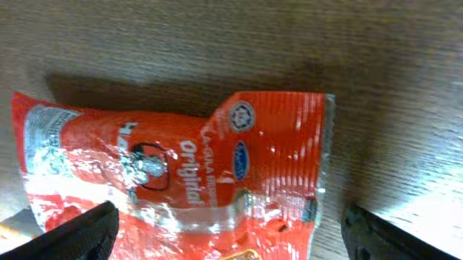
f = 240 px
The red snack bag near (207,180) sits 22 millimetres from the gripper's fingertips.
